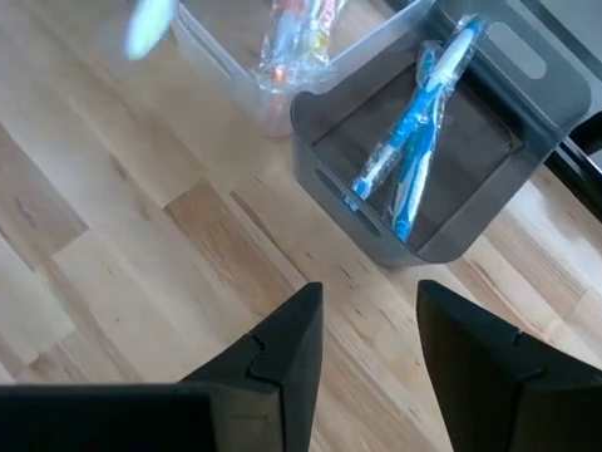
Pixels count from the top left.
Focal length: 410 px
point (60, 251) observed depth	28.6 cm
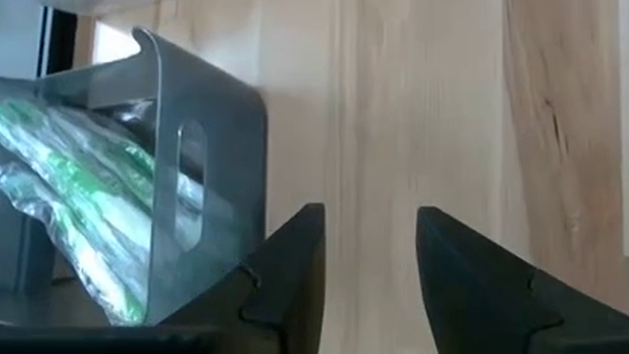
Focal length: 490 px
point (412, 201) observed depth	22.3 cm
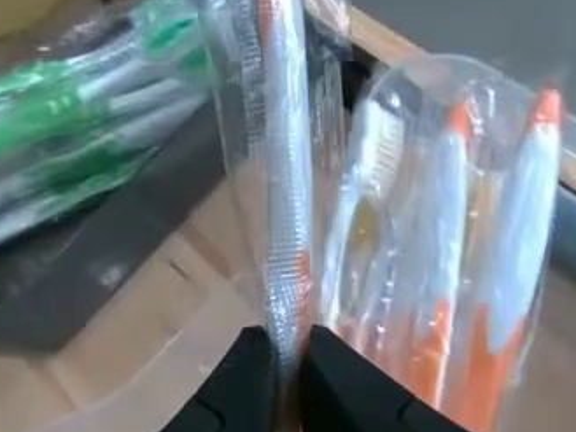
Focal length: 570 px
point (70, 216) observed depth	27.4 cm
